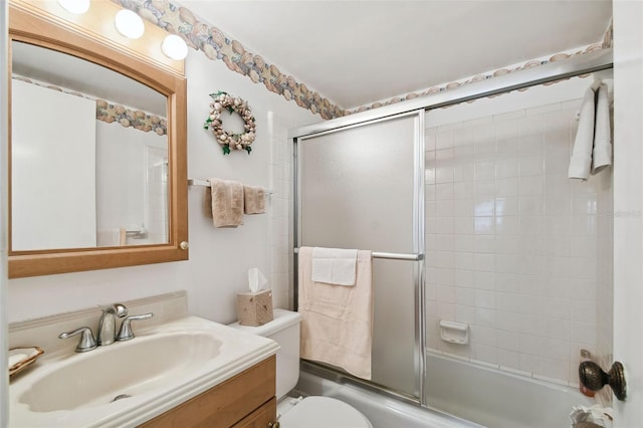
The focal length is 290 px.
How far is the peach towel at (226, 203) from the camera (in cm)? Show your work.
Edge pixels: (225, 179), (225, 227)
True span ≈ 22.6 cm
Apparent span = 227 - 179 = 48 px
Depth = focal length × true span / apparent span = 290 × 22.6 / 48 = 136.5 cm
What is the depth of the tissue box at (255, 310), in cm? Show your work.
Edge pixels: (236, 308), (273, 308)
True span ≈ 18.1 cm
Apparent span = 273 - 236 = 37 px
Depth = focal length × true span / apparent span = 290 × 18.1 / 37 = 141.9 cm
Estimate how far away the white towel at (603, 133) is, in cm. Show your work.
Edge pixels: (604, 82), (598, 171)
True span ≈ 36.0 cm
Apparent span = √((604 - 598)² + (171 - 82)²) = 89 px
Depth = focal length × true span / apparent span = 290 × 36.0 / 89 = 117.3 cm
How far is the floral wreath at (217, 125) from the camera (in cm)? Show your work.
Edge pixels: (225, 91), (225, 154)
True span ≈ 32.3 cm
Apparent span = 154 - 91 = 63 px
Depth = focal length × true span / apparent span = 290 × 32.3 / 63 = 148.7 cm
